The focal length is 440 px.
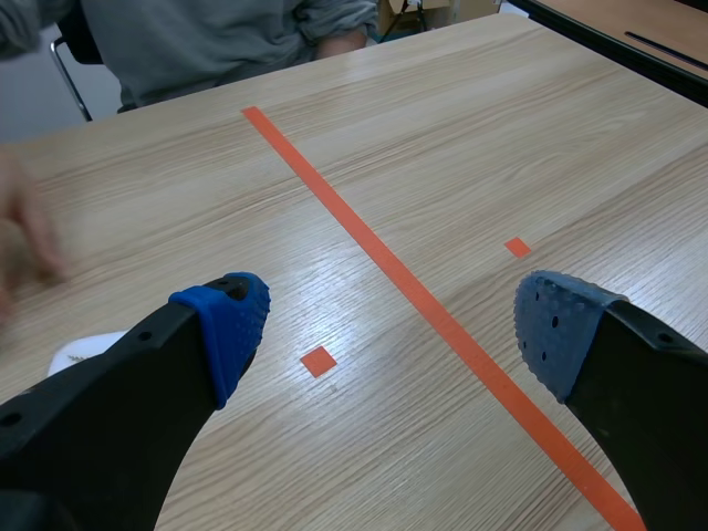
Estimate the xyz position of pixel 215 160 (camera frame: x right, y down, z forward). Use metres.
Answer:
(-0.142, -0.112, 0.433)

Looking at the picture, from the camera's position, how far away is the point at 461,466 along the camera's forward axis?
0.28m

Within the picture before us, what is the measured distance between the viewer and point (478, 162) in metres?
0.45

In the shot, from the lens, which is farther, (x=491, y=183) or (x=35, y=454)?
(x=491, y=183)

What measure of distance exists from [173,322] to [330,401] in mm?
227

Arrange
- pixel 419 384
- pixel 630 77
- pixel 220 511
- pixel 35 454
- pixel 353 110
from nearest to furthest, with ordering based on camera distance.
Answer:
pixel 35 454 → pixel 220 511 → pixel 419 384 → pixel 353 110 → pixel 630 77

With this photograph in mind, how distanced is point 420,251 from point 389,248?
27 mm

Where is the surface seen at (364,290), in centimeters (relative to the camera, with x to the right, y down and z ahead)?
(0.5, 1.4, 35.4)

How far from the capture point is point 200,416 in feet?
0.32

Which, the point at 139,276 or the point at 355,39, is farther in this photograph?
the point at 355,39

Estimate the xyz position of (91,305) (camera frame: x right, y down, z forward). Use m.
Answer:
(-0.206, 0.025, 0.333)

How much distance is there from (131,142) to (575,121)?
1.614 feet

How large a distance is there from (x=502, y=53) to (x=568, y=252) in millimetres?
331

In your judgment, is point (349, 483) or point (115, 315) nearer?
point (349, 483)

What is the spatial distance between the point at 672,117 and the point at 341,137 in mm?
403

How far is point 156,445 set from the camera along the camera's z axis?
0.273ft

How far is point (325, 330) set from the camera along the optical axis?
33.2 centimetres

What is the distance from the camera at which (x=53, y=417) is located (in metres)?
0.06

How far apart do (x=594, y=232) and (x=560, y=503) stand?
24.4 centimetres

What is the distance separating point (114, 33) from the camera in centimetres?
54.1

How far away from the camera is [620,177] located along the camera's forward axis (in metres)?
0.45

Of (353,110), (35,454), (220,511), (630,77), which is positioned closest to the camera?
(35,454)

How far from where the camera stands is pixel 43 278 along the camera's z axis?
13.60 inches
